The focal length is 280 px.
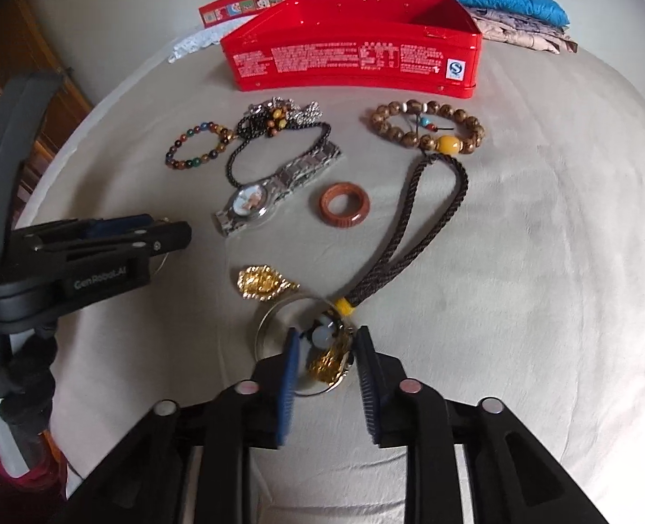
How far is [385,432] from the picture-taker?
6.5 centimetres

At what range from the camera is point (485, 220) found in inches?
5.51

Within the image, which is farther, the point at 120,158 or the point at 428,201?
the point at 120,158

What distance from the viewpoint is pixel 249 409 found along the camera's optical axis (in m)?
0.07

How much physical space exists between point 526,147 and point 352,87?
16.3 centimetres

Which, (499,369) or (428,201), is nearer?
(499,369)

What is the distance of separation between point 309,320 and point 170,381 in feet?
0.30

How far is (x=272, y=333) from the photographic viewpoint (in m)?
0.13

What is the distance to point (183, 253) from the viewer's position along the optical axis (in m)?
0.17

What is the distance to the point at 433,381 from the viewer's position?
4.36 inches

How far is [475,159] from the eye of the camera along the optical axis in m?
0.16

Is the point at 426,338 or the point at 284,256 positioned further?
the point at 284,256

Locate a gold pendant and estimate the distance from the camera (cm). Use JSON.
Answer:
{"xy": [327, 364], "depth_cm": 12.0}

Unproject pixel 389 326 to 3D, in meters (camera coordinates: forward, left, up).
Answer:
(0.126, -0.032, -0.031)

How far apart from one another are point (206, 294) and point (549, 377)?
19.7cm

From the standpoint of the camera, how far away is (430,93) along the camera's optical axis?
7.94 inches

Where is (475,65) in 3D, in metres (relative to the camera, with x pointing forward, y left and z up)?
(0.163, -0.130, 0.169)

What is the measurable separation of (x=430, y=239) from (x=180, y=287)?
0.15m

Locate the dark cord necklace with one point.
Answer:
[416,219]
